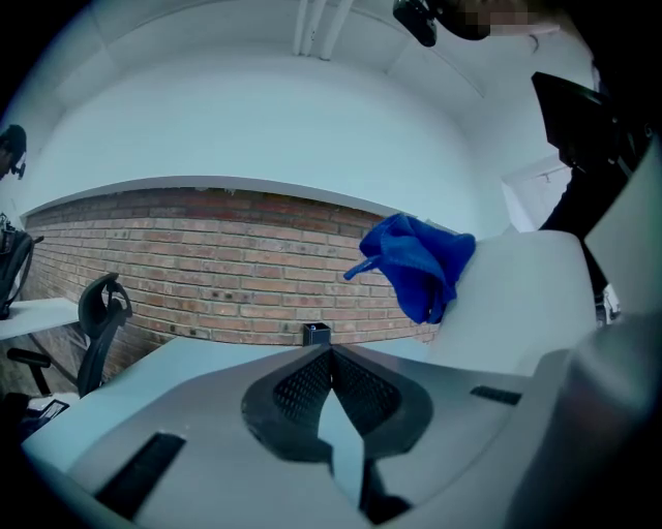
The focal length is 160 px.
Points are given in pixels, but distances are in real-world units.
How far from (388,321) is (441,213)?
0.731 meters

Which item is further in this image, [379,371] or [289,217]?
[289,217]

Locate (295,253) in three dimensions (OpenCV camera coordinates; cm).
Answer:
(-15.7, -5.7, 68.8)

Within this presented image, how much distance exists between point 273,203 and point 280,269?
0.311 meters

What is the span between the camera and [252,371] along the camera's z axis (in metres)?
0.064

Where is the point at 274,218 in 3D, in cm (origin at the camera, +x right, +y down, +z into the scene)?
(-25.2, -21.8, 66.9)

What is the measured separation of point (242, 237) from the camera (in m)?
0.625

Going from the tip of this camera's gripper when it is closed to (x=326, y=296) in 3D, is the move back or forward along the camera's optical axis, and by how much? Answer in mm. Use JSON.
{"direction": "forward", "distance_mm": 606}

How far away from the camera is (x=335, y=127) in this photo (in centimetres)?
64.3

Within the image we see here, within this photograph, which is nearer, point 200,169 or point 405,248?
point 405,248

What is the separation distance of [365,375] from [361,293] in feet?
2.357

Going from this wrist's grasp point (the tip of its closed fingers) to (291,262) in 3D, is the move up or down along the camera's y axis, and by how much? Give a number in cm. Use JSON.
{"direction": "up", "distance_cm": 6.9}

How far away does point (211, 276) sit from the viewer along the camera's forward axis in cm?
57.5

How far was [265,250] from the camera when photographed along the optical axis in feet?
2.134

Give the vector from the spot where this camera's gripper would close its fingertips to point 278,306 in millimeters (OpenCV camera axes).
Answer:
(-233, 122, 542)

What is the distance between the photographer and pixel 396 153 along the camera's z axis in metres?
0.746

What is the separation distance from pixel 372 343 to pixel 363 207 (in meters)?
0.691

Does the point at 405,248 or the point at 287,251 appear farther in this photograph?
the point at 287,251

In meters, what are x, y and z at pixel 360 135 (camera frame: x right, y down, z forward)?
(0.161, -0.699, 0.682)

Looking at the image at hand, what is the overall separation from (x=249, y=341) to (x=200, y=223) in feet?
1.880

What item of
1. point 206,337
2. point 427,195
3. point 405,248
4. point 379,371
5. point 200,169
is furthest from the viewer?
point 427,195

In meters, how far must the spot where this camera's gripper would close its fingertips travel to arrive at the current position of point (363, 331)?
0.728

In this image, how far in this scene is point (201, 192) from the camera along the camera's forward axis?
57.1 cm

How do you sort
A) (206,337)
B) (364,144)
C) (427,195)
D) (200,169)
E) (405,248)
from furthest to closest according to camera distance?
(427,195) > (364,144) > (206,337) > (200,169) > (405,248)

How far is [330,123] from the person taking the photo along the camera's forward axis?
0.636 metres

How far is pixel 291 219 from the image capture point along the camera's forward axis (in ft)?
2.265

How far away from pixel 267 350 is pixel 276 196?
0.688 metres
